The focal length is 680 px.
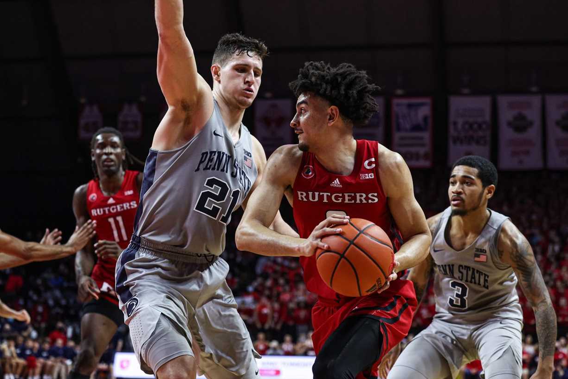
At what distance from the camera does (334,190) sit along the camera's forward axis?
12.6ft

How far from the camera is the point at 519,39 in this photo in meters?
19.0

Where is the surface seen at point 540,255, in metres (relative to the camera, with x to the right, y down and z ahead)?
(6.60, 1.69, 17.39)

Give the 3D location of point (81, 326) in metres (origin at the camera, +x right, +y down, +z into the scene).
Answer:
(-1.69, 1.14, 5.68)

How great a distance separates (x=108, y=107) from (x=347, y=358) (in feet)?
61.2

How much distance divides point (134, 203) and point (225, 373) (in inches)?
96.4

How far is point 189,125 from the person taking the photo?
3.80 m

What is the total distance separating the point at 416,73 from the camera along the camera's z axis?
66.2 ft

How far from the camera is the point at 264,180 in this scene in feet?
12.9

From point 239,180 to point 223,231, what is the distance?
1.06 feet

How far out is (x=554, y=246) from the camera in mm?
17665

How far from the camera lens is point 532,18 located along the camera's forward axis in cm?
1855

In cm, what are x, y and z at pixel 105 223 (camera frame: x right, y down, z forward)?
(-160, 30, 608)

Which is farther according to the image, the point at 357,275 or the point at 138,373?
the point at 138,373

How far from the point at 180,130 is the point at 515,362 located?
2796 mm

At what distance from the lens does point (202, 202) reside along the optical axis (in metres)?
3.81

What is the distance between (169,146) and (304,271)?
1099 millimetres

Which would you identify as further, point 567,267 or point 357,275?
point 567,267

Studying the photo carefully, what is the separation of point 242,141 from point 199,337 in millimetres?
1184

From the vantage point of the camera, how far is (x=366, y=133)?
19500mm

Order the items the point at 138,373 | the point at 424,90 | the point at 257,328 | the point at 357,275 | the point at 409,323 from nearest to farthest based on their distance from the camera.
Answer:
1. the point at 357,275
2. the point at 409,323
3. the point at 138,373
4. the point at 257,328
5. the point at 424,90

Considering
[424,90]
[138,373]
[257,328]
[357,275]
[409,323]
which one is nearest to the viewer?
[357,275]
